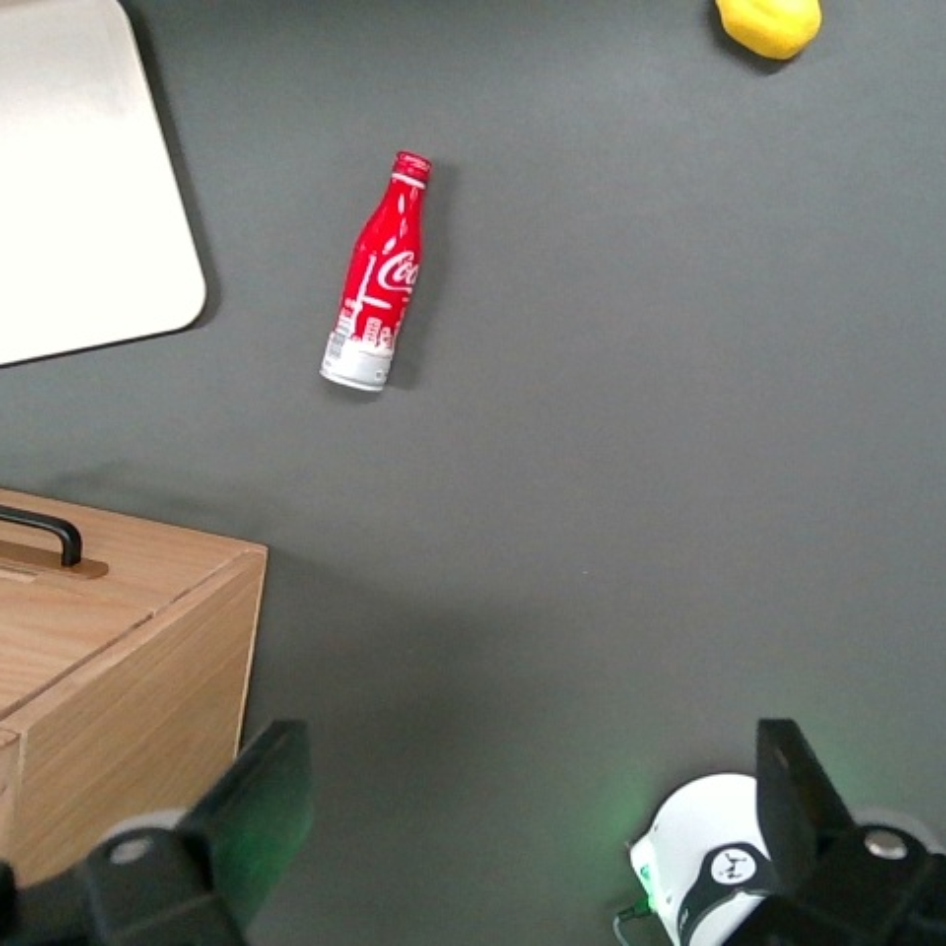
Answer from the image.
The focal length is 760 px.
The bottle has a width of 5 cm.
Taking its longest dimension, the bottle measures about 19 cm.
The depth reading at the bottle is 59 cm.
